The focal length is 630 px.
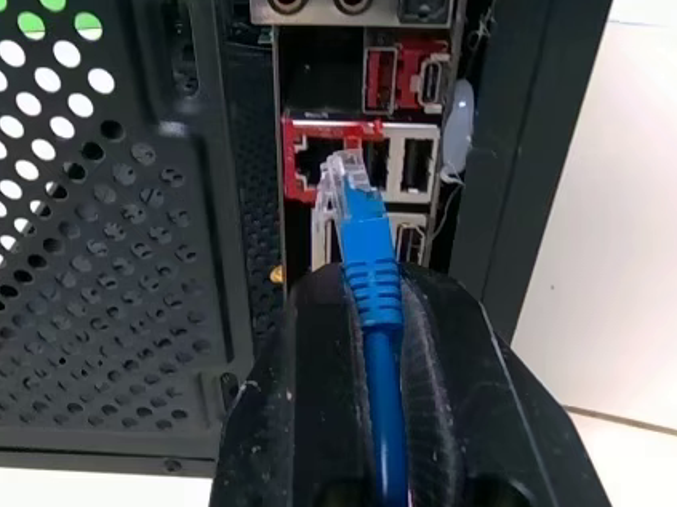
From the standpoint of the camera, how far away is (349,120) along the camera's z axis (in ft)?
0.401

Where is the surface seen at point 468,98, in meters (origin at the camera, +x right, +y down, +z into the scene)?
(0.025, -0.030, 0.124)

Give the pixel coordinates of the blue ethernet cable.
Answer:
(373,285)

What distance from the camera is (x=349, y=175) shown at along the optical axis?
11.6 centimetres

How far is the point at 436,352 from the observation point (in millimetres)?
70

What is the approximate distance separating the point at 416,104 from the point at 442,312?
5.8cm

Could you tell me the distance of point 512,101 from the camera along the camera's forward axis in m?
0.122

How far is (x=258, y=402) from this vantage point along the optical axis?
0.219ft

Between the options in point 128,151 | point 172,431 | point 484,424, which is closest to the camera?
point 484,424

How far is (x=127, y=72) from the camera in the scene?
0.361 feet

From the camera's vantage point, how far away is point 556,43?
0.114 meters

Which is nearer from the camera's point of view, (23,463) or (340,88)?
(340,88)

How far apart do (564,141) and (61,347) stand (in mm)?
131

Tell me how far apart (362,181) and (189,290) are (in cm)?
5.5

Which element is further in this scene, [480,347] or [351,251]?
[351,251]

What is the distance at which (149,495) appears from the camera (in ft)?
0.670

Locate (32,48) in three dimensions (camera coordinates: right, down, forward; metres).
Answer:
(-0.054, -0.036, 0.107)

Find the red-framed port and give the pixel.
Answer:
(316, 159)

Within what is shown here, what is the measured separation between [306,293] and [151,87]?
0.189 ft
